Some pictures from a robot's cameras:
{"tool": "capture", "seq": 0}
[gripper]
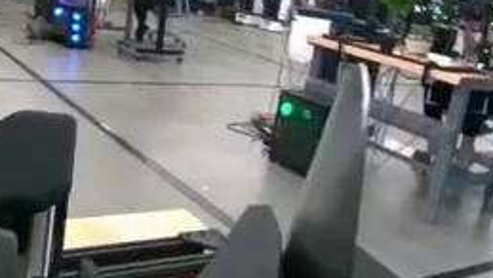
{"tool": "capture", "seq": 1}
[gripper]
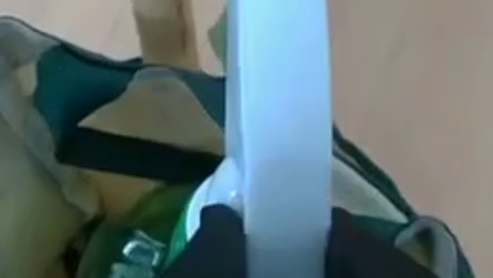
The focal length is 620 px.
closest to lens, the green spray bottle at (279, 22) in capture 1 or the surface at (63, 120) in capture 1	The green spray bottle at (279, 22) in capture 1.
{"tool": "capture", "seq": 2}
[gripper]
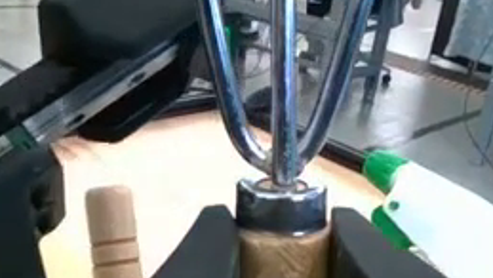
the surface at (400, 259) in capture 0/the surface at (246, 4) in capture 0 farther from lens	The surface at (246, 4) in capture 0.
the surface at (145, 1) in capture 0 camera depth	5.96 m.
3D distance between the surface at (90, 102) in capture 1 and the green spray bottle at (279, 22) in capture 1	0.09 m.
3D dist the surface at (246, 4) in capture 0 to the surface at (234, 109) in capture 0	1.44 m.
